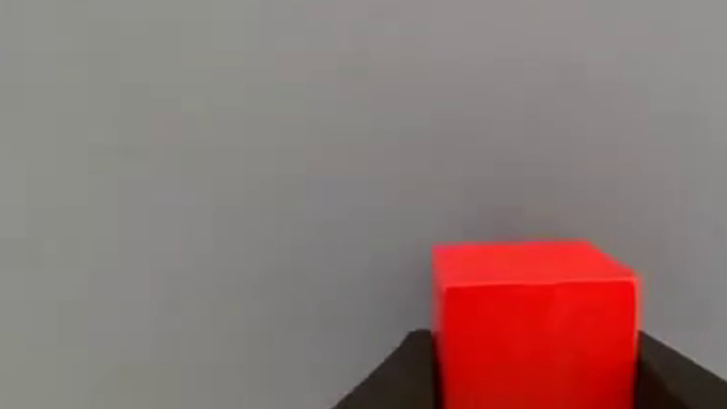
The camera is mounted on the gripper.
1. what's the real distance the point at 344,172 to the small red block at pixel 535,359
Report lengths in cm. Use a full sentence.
Between the point at 344,172 and the small red block at pixel 535,359, the distance is 5.7 cm.
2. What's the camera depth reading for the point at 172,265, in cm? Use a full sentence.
Looking through the camera, the point at 172,265 is about 13.1 cm away.
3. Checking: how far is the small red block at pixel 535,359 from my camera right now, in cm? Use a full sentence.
Measured from the camera, the small red block at pixel 535,359 is 8.5 cm away.
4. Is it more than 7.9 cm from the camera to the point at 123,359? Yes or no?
Yes
